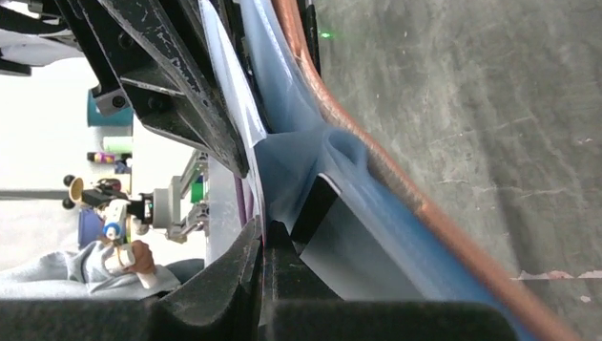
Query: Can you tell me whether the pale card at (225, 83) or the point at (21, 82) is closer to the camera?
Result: The pale card at (225, 83)
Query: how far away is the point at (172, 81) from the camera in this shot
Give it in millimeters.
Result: Approx. 162 millimeters
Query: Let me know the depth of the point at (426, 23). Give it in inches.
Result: Approx. 9.6 inches
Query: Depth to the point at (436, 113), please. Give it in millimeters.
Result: Approx. 234 millimeters
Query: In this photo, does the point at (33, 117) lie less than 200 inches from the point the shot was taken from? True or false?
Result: True
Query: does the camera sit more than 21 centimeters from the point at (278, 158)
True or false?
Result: False
